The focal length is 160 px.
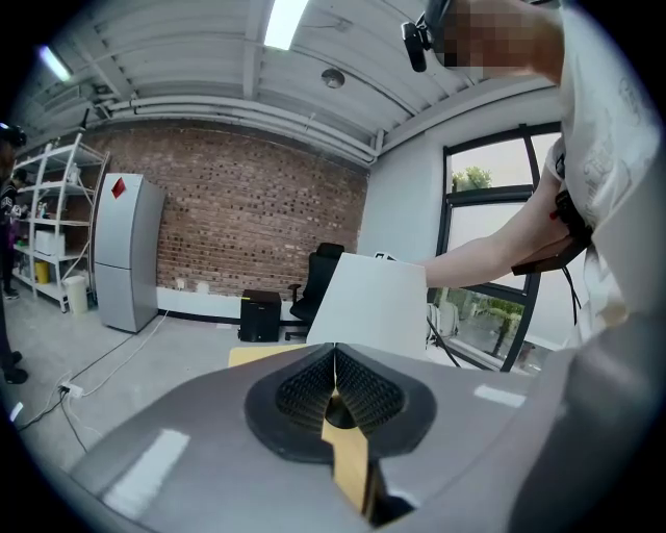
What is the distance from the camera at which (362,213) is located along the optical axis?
2.304 m

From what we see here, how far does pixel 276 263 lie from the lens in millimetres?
1902

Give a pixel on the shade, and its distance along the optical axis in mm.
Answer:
[374,307], 212 mm

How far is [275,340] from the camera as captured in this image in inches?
62.88

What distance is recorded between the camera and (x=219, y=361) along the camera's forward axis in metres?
1.071

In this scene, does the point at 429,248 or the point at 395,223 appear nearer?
the point at 429,248

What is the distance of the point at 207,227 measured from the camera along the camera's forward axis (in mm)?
1504

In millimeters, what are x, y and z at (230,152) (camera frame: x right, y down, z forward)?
(-1217, -1370, 1453)

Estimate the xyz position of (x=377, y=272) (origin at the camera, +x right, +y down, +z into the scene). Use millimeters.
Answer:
(66, 9, 222)

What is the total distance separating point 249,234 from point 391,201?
1.772 meters

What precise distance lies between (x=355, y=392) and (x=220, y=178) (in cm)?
220.6

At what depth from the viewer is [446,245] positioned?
137.3cm

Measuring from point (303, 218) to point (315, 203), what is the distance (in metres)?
0.265

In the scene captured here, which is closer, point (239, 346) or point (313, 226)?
point (239, 346)

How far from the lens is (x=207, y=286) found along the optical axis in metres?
1.586

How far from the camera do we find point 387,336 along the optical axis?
20.0 cm

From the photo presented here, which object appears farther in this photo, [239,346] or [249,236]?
[249,236]

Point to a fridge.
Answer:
[125,265]

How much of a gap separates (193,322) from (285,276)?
1300mm
